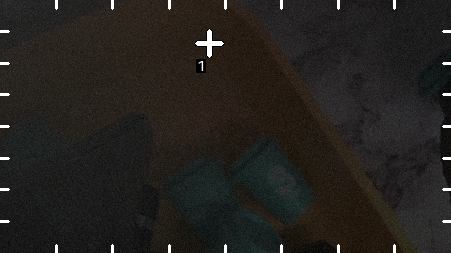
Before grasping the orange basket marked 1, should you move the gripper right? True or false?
False.

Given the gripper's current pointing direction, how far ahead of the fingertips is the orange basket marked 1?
119 millimeters.

